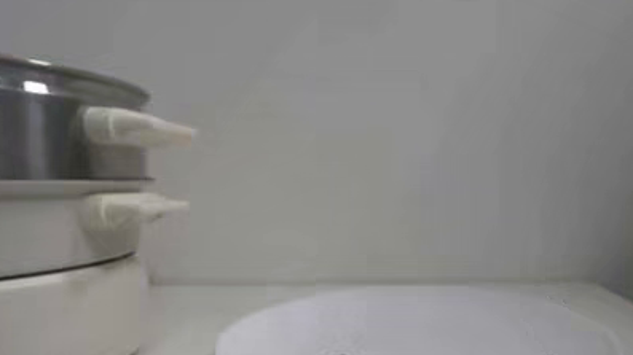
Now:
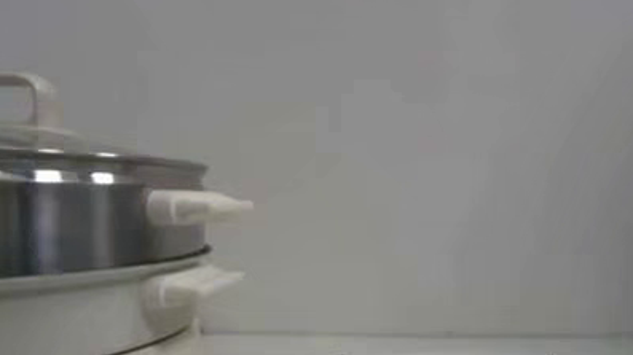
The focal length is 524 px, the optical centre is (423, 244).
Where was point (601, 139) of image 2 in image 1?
[545, 89]
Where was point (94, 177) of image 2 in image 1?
[26, 85]
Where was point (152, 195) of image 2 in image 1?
[89, 111]
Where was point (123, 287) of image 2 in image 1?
[61, 202]
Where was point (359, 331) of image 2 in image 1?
[310, 280]
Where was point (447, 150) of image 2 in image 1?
[395, 98]
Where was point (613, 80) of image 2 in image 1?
[555, 31]
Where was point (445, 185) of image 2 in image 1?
[394, 133]
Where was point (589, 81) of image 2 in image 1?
[533, 32]
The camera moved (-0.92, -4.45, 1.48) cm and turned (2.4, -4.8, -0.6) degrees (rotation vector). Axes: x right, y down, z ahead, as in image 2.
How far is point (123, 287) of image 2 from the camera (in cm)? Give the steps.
Same point in image 1: (61, 202)
Lens distortion: small
With the camera's turn undone = (61, 202) rotated by (-2.4, 4.8, 0.6) degrees = (124, 222)
Disparity in y = 222 - 287 = -65 px
Pixels from centre = 222 - 244 = -22 px
Depth = (focal length * move down - pixels from centre * move ahead) / disparity = (524 * (-4.45) - (-22) * 1.48) / (-65) = (-2331.8 - (-32.56)) / (-65) = -2299.24 / (-65) = 35.4 cm
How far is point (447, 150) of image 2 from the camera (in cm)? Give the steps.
Same point in image 1: (395, 98)
Lens distortion: small
With the camera's turn undone = (395, 98) rotated by (-2.4, 4.8, 0.6) degrees = (440, 121)
Disparity in y = 121 - 150 = -29 px
Pixels from centre = 121 - 244 = -123 px
Depth = (focal length * move down - pixels from centre * move ahead) / disparity = (524 * (-4.45) - (-123) * 1.48) / (-29) = (-2331.8 - (-182.04)) / (-29) = -2149.76 / (-29) = 74.1 cm
